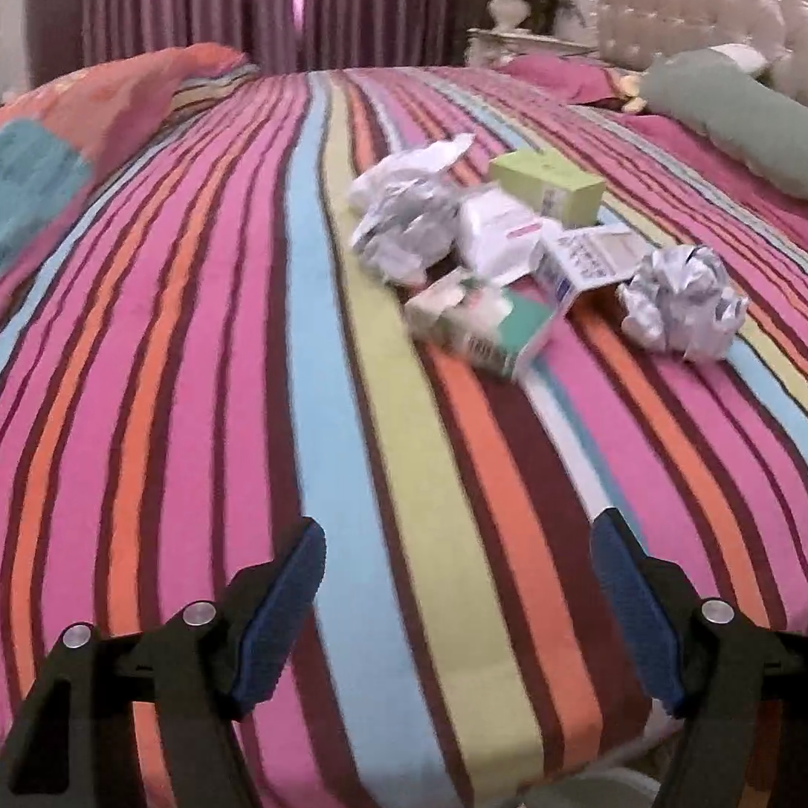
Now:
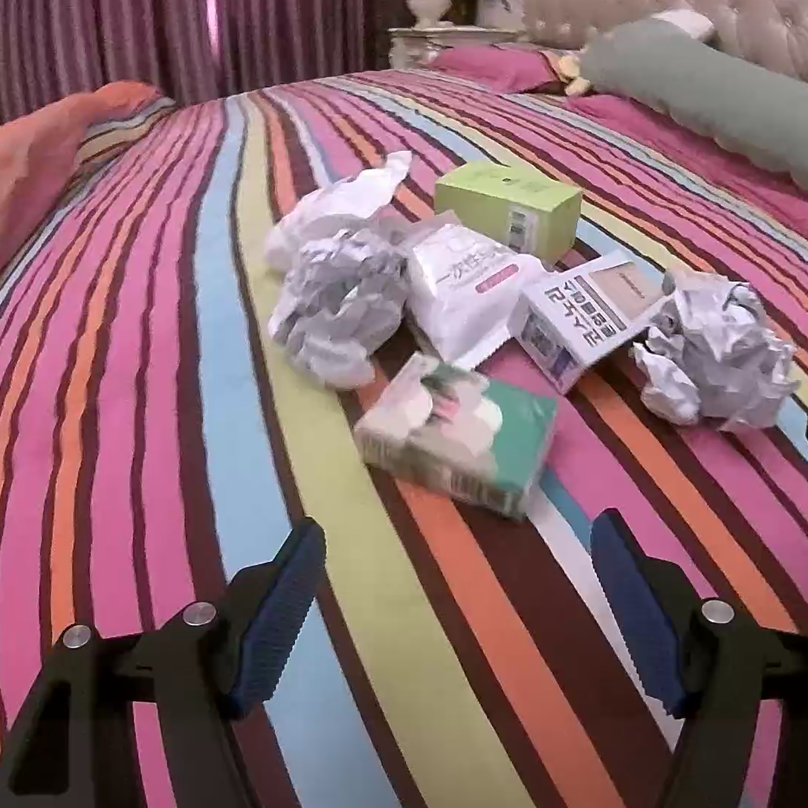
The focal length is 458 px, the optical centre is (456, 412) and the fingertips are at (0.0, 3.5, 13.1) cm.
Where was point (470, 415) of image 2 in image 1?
[490, 304]
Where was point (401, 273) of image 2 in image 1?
[455, 215]
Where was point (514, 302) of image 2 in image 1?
[533, 246]
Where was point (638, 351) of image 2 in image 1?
[621, 290]
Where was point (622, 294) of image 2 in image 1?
[619, 253]
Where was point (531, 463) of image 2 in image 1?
[527, 338]
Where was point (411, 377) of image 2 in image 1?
[451, 280]
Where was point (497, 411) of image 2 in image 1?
[510, 305]
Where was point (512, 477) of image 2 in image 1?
[511, 345]
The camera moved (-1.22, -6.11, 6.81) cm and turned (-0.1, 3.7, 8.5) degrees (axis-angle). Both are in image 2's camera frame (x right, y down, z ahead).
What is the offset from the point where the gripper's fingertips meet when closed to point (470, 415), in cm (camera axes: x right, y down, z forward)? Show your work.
In image 1: (490, 304)
Lens distortion: small
Corrected for the turn = (490, 304) rotated by (0.1, -3.7, -8.5) degrees = (444, 302)
Parallax in y = 302 − 415 = -113 px
Pixels from centre = 302 − 412 = -110 px
Depth = (focal length × move down − pixels from centre × move ahead) / parallax = (458 × (-6.11) − (-110) × 6.81) / (-113) = (-2798.38 − (-749.1)) / (-113) = -2049.28 / (-113) = 18.1 cm
Right of the camera = (x − centre x) × depth / focal length = (470 − 456) × 18.1 / 458 = 0.6 cm
Down from the camera = (y − centre y) × depth / focal length = (415 − 412) × 18.1 / 458 = 0.1 cm
Offset = (right, down, depth) − fingertips = (0.6, 0.1, 18.1) − (0.0, 3.5, 13.1) = (0.6, -3.4, 5.0) cm
Between the fingers? no
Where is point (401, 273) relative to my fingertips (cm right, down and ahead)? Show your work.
In image 1: (455, 215)
Lens distortion: too large to triangulate
Depth ≈ 21.4 cm
Right of the camera ≈ -2.6 cm
Down from the camera ≈ -6.7 cm
Offset = (right, down, depth) − fingertips = (-2.6, -6.7, 21.4) − (0.0, 3.5, 13.1) = (-2.6, -10.2, 8.3) cm
Between the fingers? no
